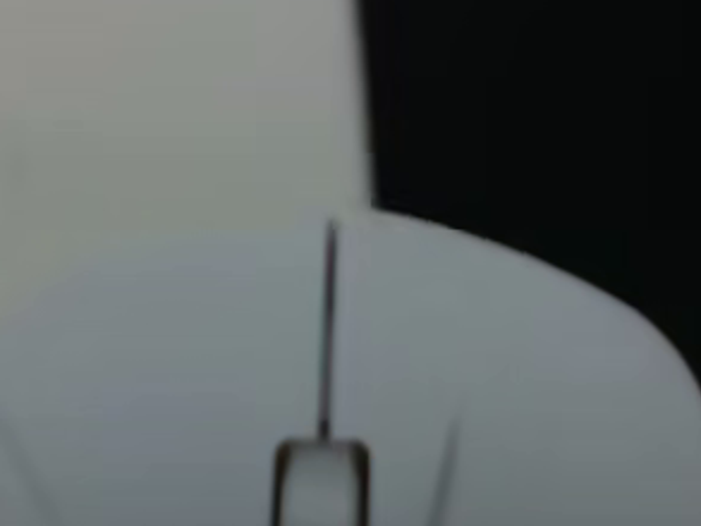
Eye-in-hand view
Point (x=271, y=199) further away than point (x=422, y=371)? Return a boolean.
true
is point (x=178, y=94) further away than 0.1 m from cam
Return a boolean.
true
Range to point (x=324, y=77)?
The estimated depth of point (x=324, y=77) from the camera is 0.189 m.
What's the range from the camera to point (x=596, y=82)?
The distance between the lens and point (x=596, y=82) is 0.197 m.
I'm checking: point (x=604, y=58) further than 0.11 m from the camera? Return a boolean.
true
